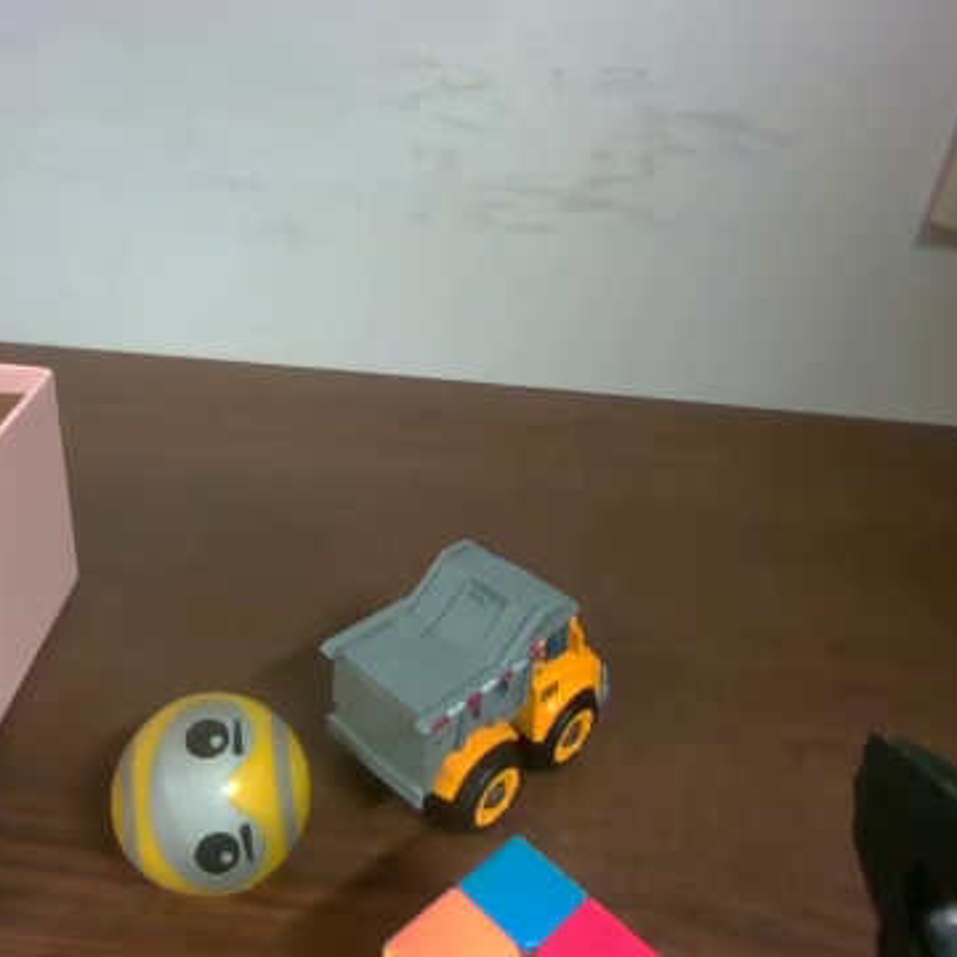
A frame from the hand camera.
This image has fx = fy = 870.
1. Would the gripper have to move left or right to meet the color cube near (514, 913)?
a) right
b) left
a
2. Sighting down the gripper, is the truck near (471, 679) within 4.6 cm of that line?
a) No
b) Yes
a
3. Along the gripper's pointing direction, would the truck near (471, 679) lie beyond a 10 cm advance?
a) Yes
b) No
a
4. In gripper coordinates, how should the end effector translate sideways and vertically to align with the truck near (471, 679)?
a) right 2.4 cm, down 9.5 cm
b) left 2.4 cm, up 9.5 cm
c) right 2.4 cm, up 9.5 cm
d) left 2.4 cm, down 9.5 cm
a
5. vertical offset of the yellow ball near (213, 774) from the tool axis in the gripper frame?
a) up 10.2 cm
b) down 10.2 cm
b
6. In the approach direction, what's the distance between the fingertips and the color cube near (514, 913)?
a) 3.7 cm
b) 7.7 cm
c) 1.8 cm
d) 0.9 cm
b
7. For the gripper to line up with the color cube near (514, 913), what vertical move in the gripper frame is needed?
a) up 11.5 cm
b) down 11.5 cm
b
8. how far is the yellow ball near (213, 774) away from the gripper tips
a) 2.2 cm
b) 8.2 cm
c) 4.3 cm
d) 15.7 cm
d
